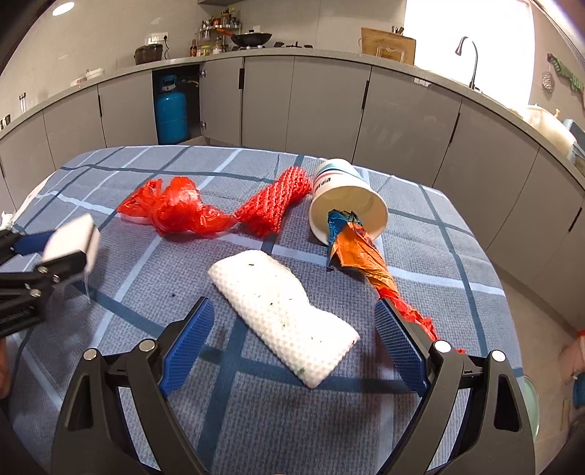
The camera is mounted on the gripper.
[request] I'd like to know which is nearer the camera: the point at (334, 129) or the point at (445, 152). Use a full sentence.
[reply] The point at (334, 129) and the point at (445, 152) differ in depth, and the closer of them is the point at (445, 152).
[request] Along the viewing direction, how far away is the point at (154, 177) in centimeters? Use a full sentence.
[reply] The picture puts the point at (154, 177) at a depth of 28.1 cm.
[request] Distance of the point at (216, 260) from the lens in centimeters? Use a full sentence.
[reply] The distance between the lens and the point at (216, 260) is 18.3 cm.
